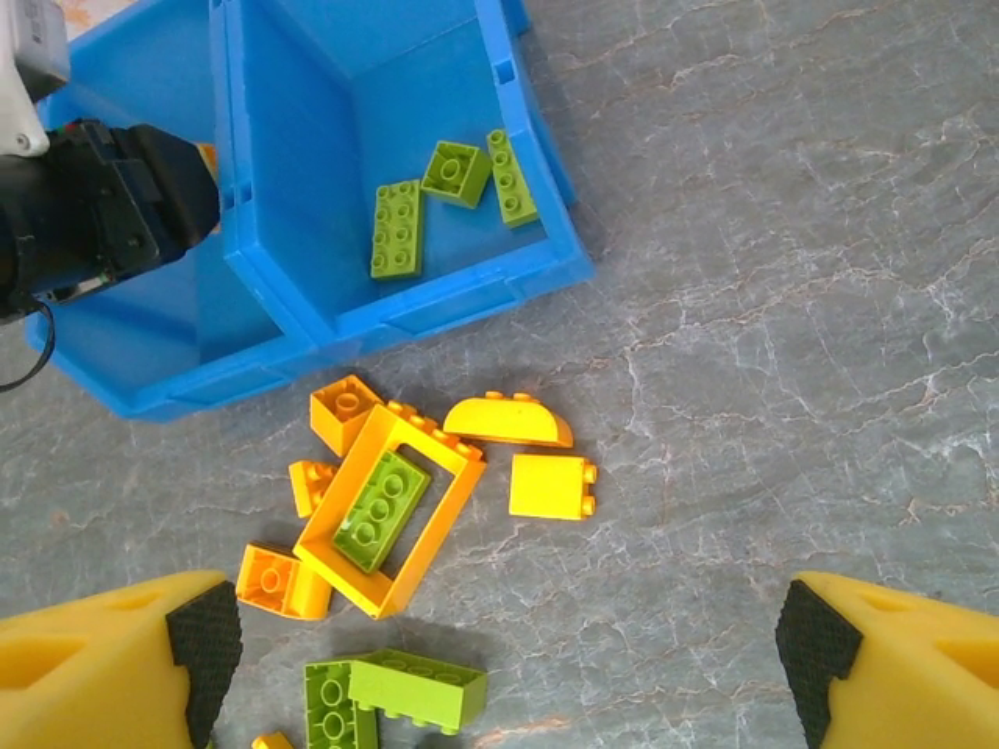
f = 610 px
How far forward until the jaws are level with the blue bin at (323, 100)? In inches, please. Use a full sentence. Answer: To be level with the blue bin at (323, 100), the gripper must still advance 14.2 inches.
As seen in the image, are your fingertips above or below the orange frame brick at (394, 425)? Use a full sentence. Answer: The fingertips appear below the orange frame brick at (394, 425) in the image.
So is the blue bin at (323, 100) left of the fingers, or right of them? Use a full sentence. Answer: Horizontally, the blue bin at (323, 100) is offset from the gripper to the left.
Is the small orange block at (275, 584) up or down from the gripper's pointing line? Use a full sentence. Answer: For pointing at the small orange block at (275, 584), the required vertical shift in the gripper's frame is down.
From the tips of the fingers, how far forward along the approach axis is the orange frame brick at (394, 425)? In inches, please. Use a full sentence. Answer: Looking down the gripper's axis, the fingertips are behind the orange frame brick at (394, 425) by 9.1 inches.
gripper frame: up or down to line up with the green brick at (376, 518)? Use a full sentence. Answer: To aim directly at the green brick at (376, 518), the end effector must shift, in its own frame, down.
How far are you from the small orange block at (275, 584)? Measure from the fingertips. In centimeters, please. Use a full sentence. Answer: Measured from the fingertips, the small orange block at (275, 584) is 31.3 centimeters away.
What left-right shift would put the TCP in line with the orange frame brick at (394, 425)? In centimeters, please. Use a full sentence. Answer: The lateral move that lines the hand up with the orange frame brick at (394, 425) is 6.4 centimeters left.
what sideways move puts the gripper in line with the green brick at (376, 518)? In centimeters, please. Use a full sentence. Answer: I need to move sideways to line up with the green brick at (376, 518), and the move is 7.4 centimeters left.
